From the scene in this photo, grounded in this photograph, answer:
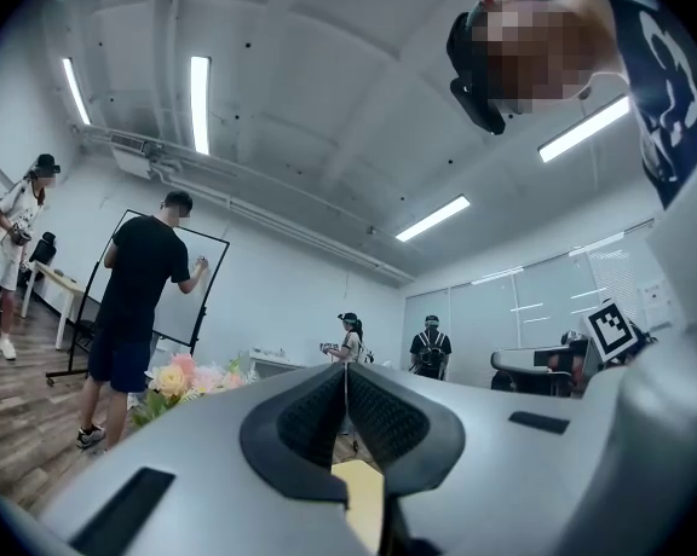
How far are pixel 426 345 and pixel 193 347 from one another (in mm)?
2380

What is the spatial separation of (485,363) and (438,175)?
118.76 inches

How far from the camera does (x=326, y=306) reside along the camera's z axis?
10.987 ft

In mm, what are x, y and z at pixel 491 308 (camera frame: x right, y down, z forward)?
(2192, 478, 2378)

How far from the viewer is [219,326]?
2.390m

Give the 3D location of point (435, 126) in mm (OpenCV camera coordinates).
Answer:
(1188, -2063, 1922)

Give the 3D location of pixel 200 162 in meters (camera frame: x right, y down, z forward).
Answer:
(-2.473, -1.935, 2.224)

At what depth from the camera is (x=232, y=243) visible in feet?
9.201

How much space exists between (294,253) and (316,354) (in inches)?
74.48

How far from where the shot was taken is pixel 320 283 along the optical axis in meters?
3.422

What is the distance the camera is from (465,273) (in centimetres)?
297.1

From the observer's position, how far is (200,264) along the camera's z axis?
1225 mm

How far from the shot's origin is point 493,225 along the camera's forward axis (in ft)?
8.880

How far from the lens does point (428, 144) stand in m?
2.186

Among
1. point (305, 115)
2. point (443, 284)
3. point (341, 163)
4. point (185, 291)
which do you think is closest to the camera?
point (185, 291)

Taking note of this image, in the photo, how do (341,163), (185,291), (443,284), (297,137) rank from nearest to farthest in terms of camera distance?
1. (185,291)
2. (297,137)
3. (341,163)
4. (443,284)

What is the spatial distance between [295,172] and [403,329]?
3.843m

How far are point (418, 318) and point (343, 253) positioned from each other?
2.015 meters

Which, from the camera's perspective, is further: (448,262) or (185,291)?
(448,262)

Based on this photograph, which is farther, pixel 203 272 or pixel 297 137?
pixel 297 137

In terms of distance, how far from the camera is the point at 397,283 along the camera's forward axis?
4.377 meters

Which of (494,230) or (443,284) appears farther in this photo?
(443,284)

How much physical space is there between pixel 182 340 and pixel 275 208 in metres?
2.941
